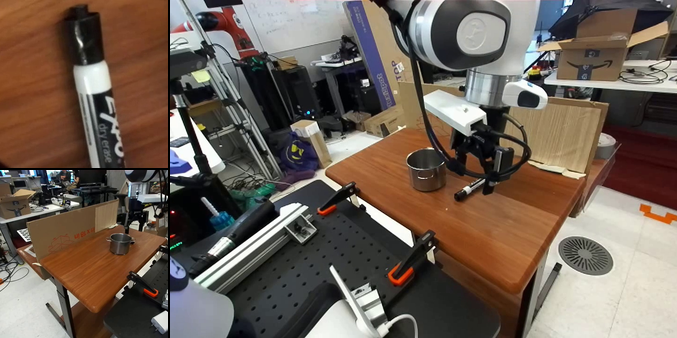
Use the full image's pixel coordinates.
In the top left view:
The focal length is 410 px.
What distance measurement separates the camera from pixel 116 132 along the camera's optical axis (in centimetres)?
20.1

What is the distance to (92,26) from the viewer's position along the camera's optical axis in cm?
18.7

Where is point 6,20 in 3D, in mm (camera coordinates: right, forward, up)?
(-38, 197, 31)

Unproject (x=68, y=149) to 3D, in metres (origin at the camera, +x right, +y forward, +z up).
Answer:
(-0.009, 0.223, -0.034)

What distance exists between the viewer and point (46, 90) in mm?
212

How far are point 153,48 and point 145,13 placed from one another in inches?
0.76

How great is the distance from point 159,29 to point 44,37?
0.194 ft

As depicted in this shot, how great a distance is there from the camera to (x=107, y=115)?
19.7cm

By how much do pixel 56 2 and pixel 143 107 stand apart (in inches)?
2.90

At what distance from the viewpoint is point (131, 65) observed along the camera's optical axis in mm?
220

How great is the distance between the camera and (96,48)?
0.625ft

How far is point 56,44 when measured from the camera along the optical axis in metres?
0.207

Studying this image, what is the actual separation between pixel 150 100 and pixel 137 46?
3.1 cm

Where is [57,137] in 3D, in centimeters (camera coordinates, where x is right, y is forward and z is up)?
(-1.5, 22.0, -2.8)

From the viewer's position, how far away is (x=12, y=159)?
0.217m

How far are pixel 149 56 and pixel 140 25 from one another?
1.7 centimetres

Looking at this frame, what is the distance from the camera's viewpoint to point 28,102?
0.211 meters
